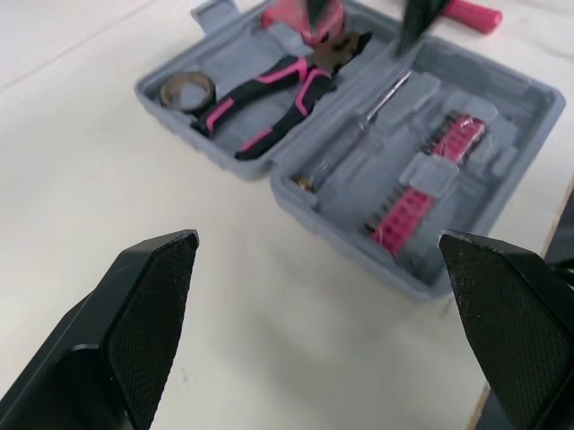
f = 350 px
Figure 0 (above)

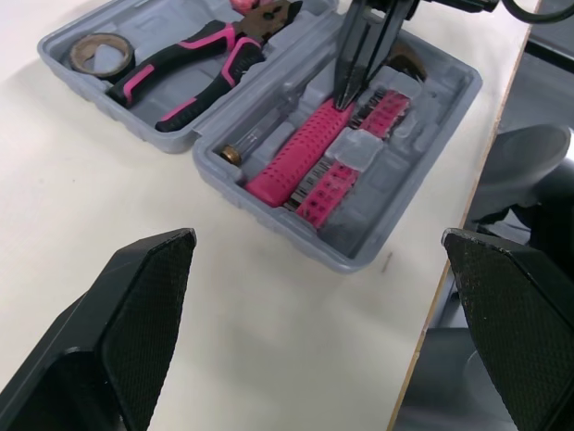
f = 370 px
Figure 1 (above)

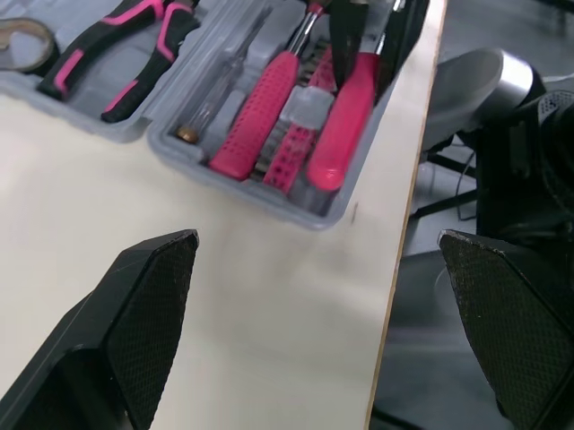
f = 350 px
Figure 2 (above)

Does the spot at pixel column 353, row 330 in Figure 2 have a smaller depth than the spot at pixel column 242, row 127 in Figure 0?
Yes
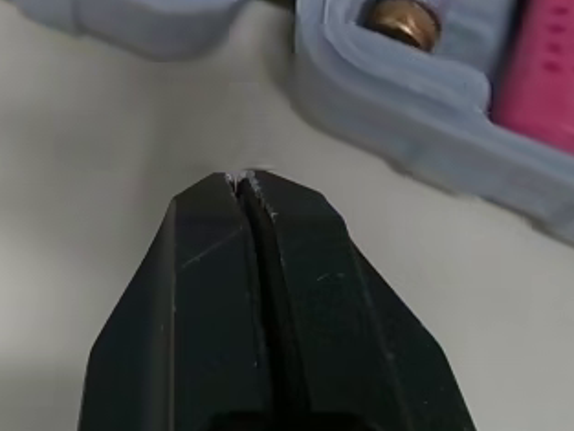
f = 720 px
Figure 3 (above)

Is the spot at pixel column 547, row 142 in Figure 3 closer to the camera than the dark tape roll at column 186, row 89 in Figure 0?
Yes
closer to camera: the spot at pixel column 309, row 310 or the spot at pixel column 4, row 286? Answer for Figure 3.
The spot at pixel column 309, row 310
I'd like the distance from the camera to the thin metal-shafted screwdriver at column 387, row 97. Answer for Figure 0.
248 millimetres
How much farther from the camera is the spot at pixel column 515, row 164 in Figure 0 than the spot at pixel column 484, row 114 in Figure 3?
101 millimetres
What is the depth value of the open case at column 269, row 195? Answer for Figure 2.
190 millimetres
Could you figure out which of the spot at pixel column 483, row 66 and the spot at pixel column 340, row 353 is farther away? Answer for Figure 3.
The spot at pixel column 483, row 66
